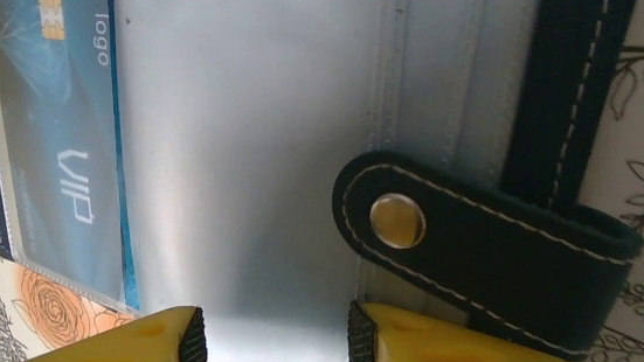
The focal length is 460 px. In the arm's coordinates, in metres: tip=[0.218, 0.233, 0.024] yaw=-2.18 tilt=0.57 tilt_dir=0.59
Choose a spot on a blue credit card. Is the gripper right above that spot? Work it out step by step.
Blue credit card: at (50, 18)
Going straight down, the gripper lands at: (288, 315)
Offset right in the picture ≈ -0.061 m
Offset up in the picture ≈ 0.063 m
Picture right, in the arm's axes = (cos(yaw), sin(yaw)) = (cos(-2.18), sin(-2.18)) = (-0.572, -0.820)
Picture up, in the arm's axes = (-sin(yaw), cos(yaw)) = (0.820, -0.572)
Move = offset right × picture right + offset up × picture up = -0.061 × (-0.572, -0.820) + 0.063 × (0.820, -0.572) = (0.087, 0.014) m
Target = tip + move = (0.218, 0.233) + (0.087, 0.014) = (0.305, 0.247) m
Distance to move = √(0.087² + 0.014²) = 0.088 m
Lined up (within 0.02 m)? 0.088 ≥ 0.02, so no
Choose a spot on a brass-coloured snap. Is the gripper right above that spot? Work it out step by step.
Brass-coloured snap: at (399, 221)
Going straight down, the gripper lands at: (288, 315)
Offset right in the picture ≈ 0.024 m
Offset up in the picture ≈ 0.029 m
Picture right, in the arm's axes = (cos(yaw), sin(yaw)) = (cos(-2.18), sin(-2.18)) = (-0.572, -0.820)
Picture up, in the arm's axes = (-sin(yaw), cos(yaw)) = (0.820, -0.572)
Move = offset right × picture right + offset up × picture up = 0.024 × (-0.572, -0.820) + 0.029 × (0.820, -0.572) = (0.010, -0.036) m
Target = tip + move = (0.218, 0.233) + (0.010, -0.036) = (0.228, 0.197) m
Distance to move = √(0.010² + (-0.036)²) = 0.037 m
Lined up (within 0.02 m)? 0.037 ≥ 0.02, so no
